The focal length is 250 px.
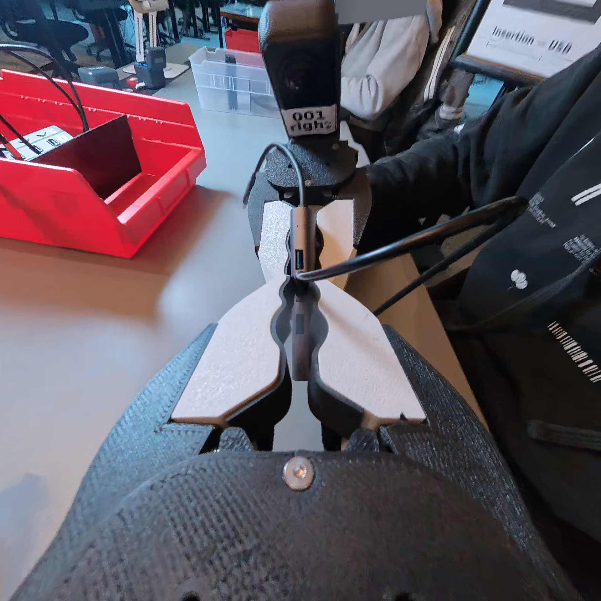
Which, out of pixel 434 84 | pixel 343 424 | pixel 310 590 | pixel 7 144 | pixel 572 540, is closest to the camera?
pixel 310 590

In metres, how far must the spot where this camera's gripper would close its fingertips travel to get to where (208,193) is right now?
0.325

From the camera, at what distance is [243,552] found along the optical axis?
0.040m

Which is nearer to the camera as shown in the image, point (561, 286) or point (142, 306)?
point (561, 286)

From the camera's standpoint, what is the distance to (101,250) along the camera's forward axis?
0.908ft

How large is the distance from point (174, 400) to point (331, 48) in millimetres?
183

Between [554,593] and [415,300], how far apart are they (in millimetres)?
280

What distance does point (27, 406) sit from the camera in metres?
0.185

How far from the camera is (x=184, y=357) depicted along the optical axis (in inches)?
3.17

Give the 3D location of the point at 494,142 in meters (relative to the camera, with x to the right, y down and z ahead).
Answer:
(0.230, -0.187, 0.299)

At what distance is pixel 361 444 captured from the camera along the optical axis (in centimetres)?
5.8

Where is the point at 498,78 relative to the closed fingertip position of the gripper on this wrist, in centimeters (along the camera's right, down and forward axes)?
(38.7, -42.6, 34.9)

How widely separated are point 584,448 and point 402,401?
0.204m

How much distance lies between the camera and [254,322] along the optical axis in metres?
0.095

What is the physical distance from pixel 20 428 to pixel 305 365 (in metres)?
0.206

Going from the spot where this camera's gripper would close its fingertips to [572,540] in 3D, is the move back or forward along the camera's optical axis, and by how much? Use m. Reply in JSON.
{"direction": "forward", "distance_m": 0.026}

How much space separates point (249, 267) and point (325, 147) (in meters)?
0.152

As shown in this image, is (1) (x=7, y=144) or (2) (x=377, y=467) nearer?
(2) (x=377, y=467)

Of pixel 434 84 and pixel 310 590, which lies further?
pixel 434 84

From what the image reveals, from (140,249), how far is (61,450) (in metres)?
0.208

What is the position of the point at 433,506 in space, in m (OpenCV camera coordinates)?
(0.024, 0.037, 0.045)

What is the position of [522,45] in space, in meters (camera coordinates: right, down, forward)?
(0.403, -0.461, 0.456)

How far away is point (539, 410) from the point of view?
0.633 feet

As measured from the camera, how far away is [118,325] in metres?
0.234

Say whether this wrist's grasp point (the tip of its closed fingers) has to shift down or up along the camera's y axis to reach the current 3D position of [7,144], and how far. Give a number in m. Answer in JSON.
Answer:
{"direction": "up", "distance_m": 0.176}

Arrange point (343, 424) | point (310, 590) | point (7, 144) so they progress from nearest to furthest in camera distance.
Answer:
point (310, 590) < point (343, 424) < point (7, 144)

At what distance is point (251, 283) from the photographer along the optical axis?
0.938 feet
